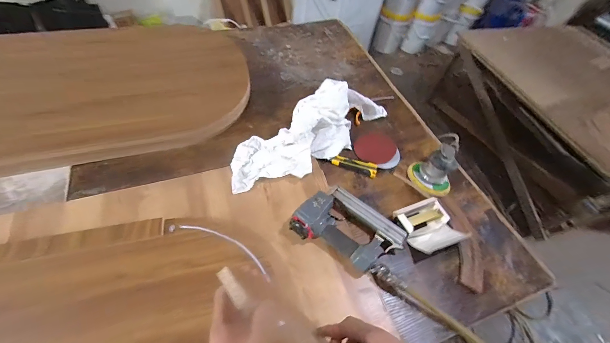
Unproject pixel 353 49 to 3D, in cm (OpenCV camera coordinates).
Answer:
(19.5, -49.3, 107.1)

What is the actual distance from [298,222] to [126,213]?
396 millimetres

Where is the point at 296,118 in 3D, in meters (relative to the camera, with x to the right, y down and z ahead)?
(-0.024, -0.154, 0.776)

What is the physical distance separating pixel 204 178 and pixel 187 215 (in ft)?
0.375

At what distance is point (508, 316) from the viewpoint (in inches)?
54.23

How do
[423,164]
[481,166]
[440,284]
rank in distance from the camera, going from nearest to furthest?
[440,284]
[423,164]
[481,166]

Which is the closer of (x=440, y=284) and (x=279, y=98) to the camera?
(x=440, y=284)

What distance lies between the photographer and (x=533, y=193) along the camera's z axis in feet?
5.584

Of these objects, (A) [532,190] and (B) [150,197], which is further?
(A) [532,190]

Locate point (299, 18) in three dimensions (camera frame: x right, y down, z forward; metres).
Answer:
(-0.041, -1.201, 2.088)

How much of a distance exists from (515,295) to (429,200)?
0.845 ft

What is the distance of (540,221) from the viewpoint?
1.768 meters

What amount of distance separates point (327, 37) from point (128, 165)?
2.867ft

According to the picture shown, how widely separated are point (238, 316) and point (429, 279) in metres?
0.445

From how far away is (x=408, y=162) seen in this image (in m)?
0.805

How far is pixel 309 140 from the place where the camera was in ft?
2.460

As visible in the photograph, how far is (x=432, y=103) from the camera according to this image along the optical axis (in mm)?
2443

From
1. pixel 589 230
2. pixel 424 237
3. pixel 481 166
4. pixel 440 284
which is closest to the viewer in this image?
pixel 440 284

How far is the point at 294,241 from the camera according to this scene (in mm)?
577

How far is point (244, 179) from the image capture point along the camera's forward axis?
2.211ft

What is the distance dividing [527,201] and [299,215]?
1905mm

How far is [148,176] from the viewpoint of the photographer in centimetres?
69.4

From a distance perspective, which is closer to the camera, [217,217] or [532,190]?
[217,217]
